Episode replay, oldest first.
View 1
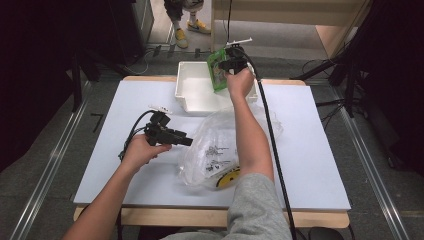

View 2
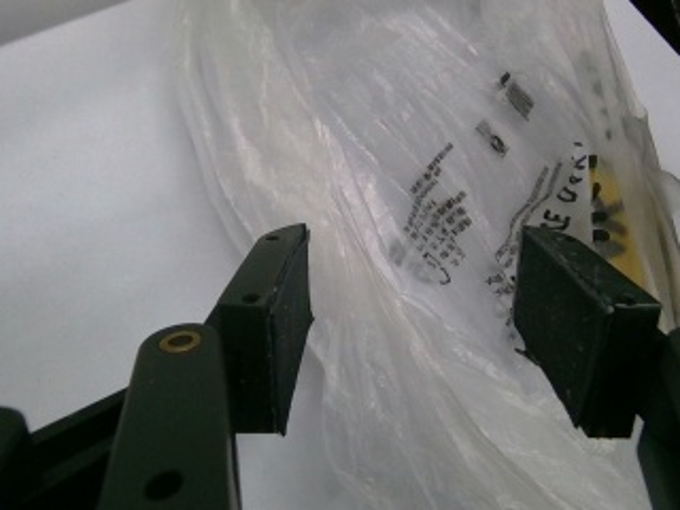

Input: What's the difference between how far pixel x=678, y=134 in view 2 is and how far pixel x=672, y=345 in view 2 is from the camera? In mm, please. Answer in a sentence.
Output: Behind pixel x=672, y=345 in view 2, at a greater camera distance, sits pixel x=678, y=134 in view 2, by 290 mm.
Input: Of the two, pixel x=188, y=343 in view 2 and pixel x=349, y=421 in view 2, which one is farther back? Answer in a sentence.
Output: Of pixel x=188, y=343 in view 2 and pixel x=349, y=421 in view 2, the more distant from the viewpoint is pixel x=349, y=421 in view 2.
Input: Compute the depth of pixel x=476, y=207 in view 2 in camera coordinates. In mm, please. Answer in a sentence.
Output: From the lens, pixel x=476, y=207 in view 2 is about 219 mm away.
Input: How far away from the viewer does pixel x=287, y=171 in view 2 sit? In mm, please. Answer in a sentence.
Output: Pixel x=287, y=171 in view 2 has a depth from the camera of 178 mm.
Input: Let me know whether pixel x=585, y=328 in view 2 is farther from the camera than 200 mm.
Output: no
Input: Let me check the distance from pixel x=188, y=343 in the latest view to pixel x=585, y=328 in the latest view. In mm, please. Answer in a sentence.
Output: The Euclidean distance from pixel x=188, y=343 in the latest view to pixel x=585, y=328 in the latest view measures 64 mm.
